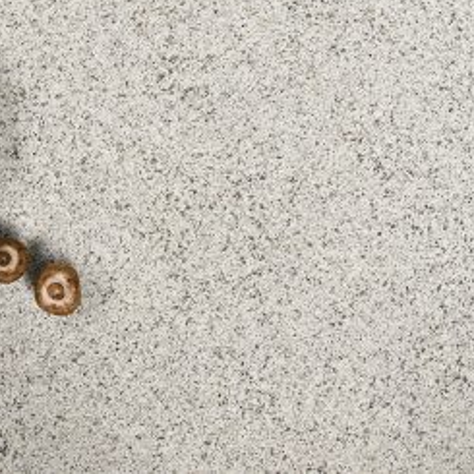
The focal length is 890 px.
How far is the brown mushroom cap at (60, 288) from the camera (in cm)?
94.3
